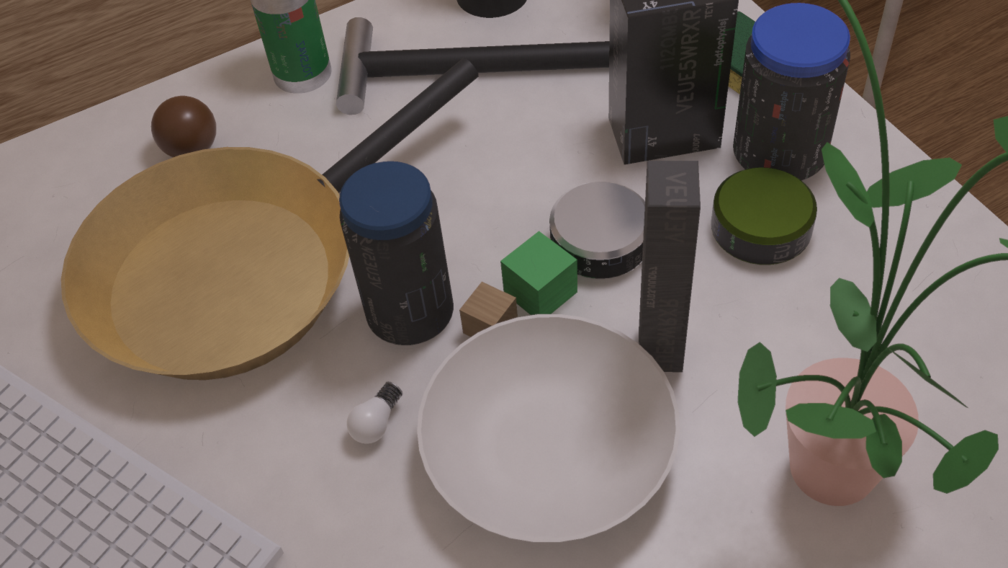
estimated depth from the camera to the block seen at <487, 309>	922 millimetres.
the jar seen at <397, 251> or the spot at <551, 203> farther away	The spot at <551, 203>.
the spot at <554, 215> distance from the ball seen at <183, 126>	348 millimetres.
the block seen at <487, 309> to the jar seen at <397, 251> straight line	109 millimetres.
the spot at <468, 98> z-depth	1115 millimetres.
